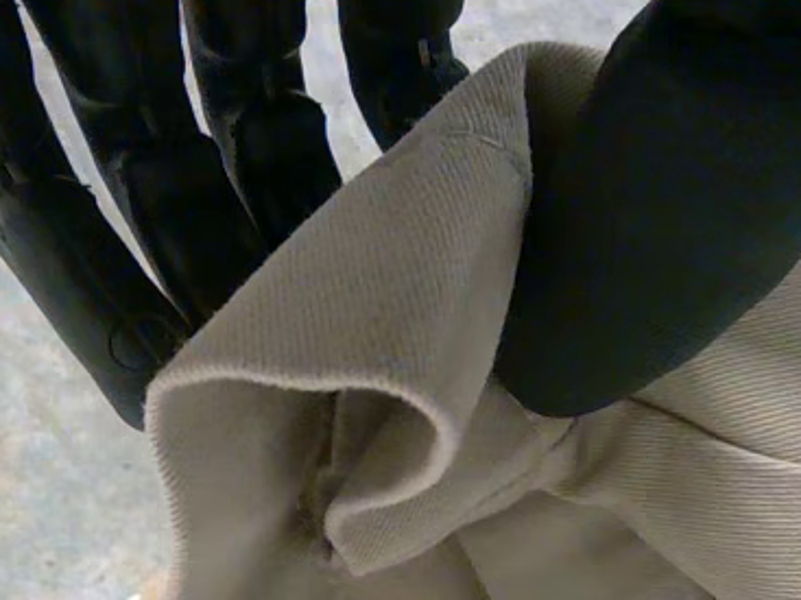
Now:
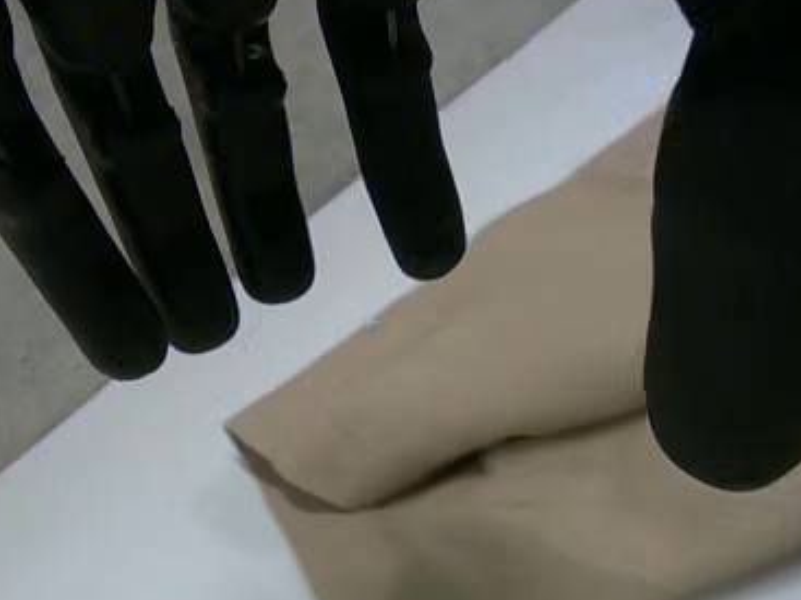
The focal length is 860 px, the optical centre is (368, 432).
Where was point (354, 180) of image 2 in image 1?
hidden
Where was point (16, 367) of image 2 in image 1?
[40, 570]
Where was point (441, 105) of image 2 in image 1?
hidden
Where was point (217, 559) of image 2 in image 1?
out of view
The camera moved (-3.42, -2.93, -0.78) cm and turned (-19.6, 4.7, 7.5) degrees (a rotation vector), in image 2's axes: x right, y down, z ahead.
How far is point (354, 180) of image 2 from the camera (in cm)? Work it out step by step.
In image 1: hidden, so can't triangulate
Depth ≈ 70.2 cm
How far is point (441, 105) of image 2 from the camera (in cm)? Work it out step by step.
In image 1: hidden, so can't triangulate
Depth ≈ 73.2 cm
